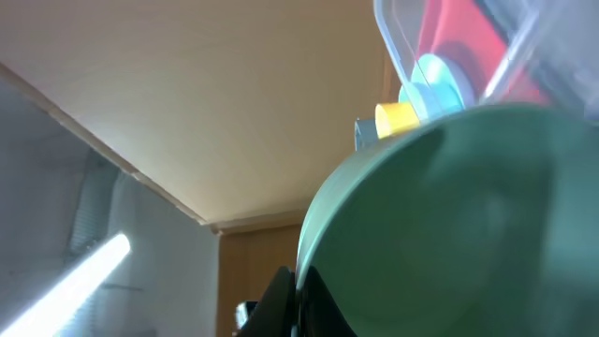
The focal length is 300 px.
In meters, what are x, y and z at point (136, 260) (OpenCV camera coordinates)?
(-1.486, 0.864, 2.791)

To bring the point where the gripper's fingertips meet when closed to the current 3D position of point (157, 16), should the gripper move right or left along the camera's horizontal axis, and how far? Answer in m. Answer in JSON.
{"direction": "left", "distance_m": 0.245}

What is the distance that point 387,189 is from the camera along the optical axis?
114mm

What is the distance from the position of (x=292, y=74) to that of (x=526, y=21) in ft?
1.63

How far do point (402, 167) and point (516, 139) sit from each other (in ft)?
0.13

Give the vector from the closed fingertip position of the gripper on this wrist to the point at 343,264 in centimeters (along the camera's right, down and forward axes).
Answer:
(1.9, 0.3, 2.5)

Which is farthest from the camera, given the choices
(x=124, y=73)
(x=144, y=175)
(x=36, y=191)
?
(x=36, y=191)

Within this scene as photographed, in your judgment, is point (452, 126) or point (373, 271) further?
point (373, 271)

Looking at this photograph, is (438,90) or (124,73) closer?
(438,90)

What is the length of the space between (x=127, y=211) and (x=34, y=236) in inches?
28.31

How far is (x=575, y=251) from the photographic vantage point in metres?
0.11

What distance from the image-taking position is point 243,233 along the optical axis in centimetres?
155.2

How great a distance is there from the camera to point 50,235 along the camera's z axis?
227.5 cm

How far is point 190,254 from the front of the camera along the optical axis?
2.91 metres

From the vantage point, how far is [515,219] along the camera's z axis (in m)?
0.12

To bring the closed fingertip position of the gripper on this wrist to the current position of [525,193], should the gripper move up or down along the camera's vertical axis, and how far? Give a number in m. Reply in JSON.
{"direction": "up", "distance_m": 0.025}

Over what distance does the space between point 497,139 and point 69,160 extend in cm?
297.2

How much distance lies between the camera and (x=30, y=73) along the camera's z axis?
0.61m

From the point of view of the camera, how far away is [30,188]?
2.16m

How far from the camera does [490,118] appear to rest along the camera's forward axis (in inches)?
3.77

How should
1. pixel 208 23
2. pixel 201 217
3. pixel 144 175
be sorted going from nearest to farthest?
pixel 208 23, pixel 144 175, pixel 201 217

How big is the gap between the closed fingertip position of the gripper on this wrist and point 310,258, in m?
0.02

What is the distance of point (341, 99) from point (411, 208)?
2.241ft

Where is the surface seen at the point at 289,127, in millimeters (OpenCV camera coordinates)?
(-20, -111, 853)

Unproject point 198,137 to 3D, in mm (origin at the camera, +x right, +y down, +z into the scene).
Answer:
(-274, -84, 848)

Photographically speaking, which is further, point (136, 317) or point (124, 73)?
point (136, 317)

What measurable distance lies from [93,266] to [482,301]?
2.34 metres
